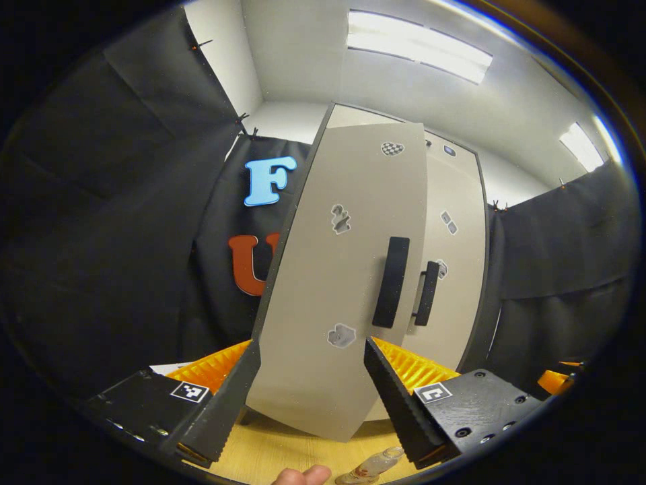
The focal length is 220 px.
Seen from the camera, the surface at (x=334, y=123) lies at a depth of 50.9 cm.
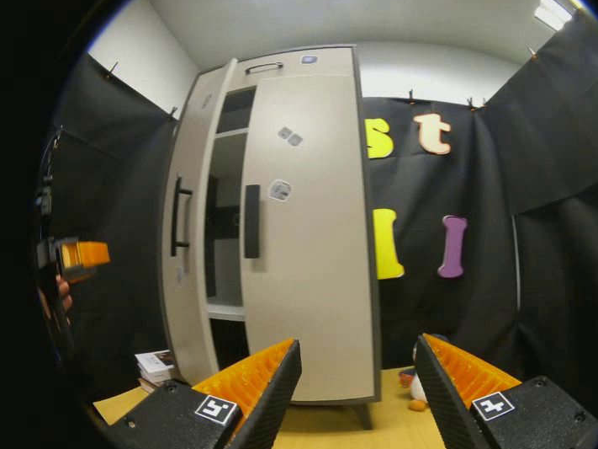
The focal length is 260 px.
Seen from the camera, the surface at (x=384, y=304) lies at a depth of 94.9 cm.
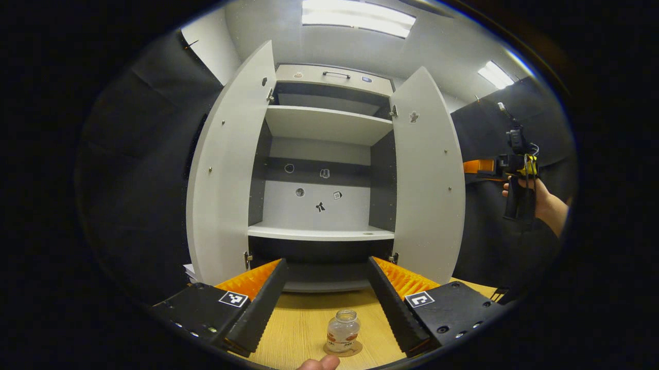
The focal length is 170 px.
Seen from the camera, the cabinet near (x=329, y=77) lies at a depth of 51.3 cm.
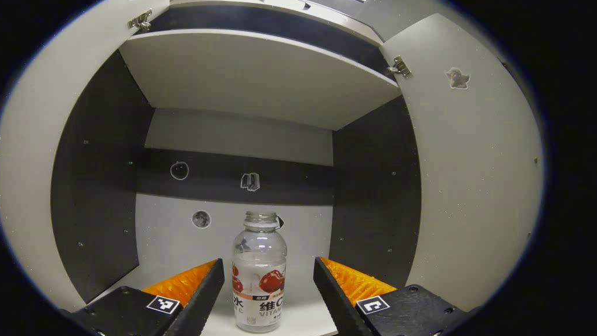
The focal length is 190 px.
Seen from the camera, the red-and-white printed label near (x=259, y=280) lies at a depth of 15.1 cm.
